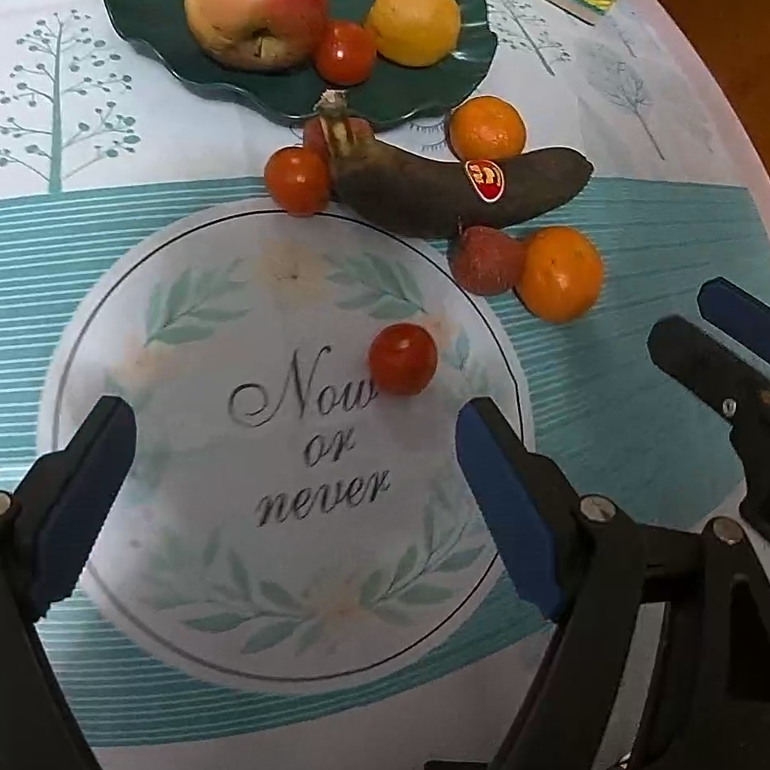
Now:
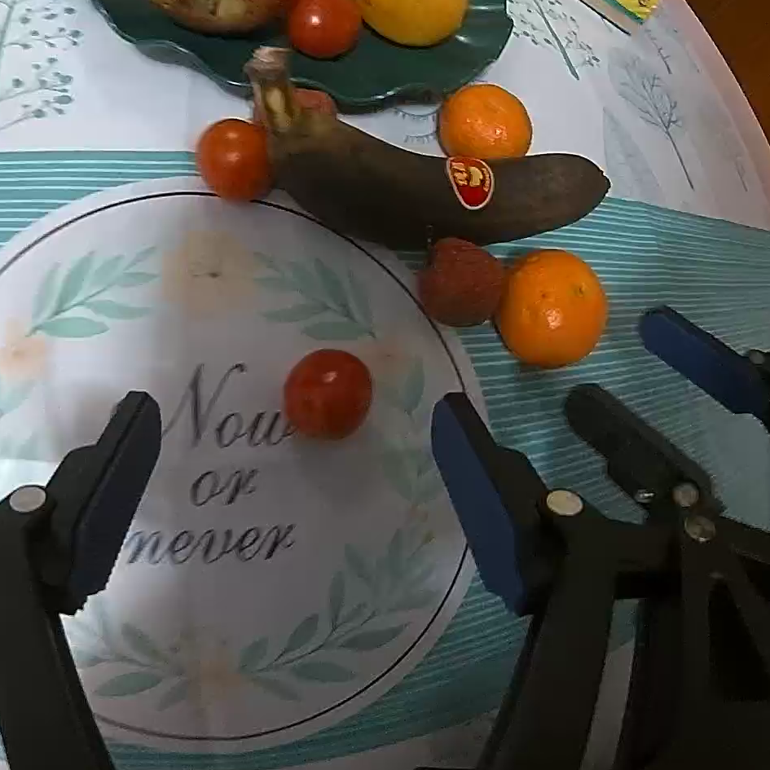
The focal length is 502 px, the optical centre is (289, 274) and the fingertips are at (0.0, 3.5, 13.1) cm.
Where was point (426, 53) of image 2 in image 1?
[431, 72]
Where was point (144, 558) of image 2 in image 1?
[273, 518]
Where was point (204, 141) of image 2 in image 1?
[272, 167]
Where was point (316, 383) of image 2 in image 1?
[392, 352]
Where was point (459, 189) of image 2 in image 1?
[478, 187]
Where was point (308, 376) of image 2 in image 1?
[384, 348]
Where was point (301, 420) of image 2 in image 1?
[383, 383]
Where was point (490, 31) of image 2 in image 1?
[479, 45]
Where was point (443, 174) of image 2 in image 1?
[465, 176]
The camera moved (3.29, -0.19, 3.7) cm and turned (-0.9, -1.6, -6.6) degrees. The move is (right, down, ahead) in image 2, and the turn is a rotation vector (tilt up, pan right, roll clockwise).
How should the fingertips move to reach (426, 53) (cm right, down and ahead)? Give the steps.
Match in image 1: (431, 72)
Lens distortion: too large to triangulate
Depth ≈ 21.6 cm
Right of the camera ≈ 6.5 cm
Down from the camera ≈ -10.5 cm
Offset = (right, down, depth) − fingertips = (6.5, -10.5, 21.6) − (0.0, 3.5, 13.1) = (6.5, -14.0, 8.5) cm
Is that point where the fingertips would close? no
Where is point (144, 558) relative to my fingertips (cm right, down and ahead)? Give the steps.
Match in image 1: (273, 518)
Lens distortion: too large to triangulate
Depth ≈ 13.1 cm
Right of the camera ≈ -4.4 cm
Down from the camera ≈ 8.7 cm
Offset = (right, down, depth) − fingertips = (-4.4, 8.7, 13.1) − (0.0, 3.5, 13.1) = (-4.4, 5.2, 0.0) cm
Is that point where the fingertips would close? no
